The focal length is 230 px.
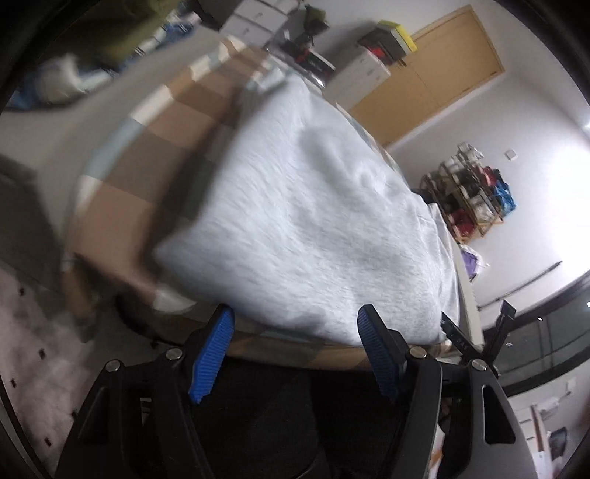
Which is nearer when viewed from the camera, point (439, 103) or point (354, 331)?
point (354, 331)

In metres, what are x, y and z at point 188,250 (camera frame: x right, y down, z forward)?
(-0.047, 0.000, 0.095)

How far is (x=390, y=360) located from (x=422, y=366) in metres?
0.013

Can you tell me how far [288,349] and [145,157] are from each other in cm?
16.1

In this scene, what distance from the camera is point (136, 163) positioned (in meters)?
0.111

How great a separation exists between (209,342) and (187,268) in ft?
0.122

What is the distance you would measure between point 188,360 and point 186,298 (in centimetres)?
4.5

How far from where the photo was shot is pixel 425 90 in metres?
1.615

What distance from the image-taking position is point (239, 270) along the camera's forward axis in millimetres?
103

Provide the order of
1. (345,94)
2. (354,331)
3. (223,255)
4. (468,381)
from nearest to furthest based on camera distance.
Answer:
(468,381) → (223,255) → (354,331) → (345,94)

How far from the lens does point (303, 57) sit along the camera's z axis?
3.496 feet

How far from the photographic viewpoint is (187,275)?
0.100 m

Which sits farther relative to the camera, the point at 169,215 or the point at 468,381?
the point at 169,215

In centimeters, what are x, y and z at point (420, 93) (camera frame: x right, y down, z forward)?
(132.6, -163.4, 165.3)

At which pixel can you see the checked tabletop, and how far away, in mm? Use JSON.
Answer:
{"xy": [155, 147], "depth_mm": 125}

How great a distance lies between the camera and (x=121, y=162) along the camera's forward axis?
104mm

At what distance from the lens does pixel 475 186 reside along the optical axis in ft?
4.202

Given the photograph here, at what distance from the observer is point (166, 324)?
0.107 meters
